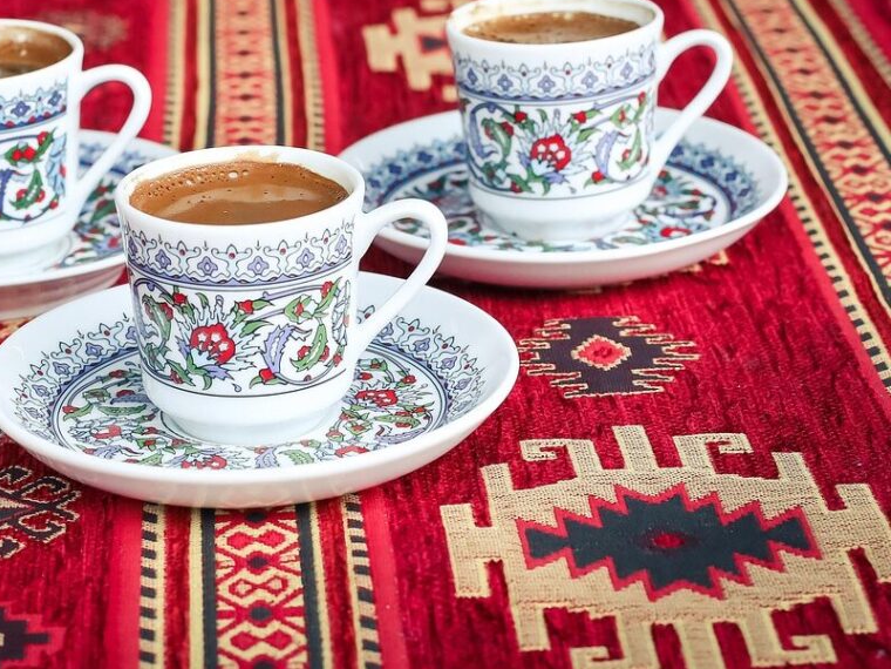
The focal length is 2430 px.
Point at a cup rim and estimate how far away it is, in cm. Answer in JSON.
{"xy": [233, 154], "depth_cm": 58.2}
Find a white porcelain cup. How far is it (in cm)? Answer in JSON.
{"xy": [257, 303], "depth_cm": 54.8}
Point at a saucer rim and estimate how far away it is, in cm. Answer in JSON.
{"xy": [252, 474], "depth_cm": 52.6}
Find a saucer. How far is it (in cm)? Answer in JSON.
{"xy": [162, 464], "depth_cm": 55.3}
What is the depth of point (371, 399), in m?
0.58
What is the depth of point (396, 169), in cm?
72.7
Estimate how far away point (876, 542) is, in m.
0.53
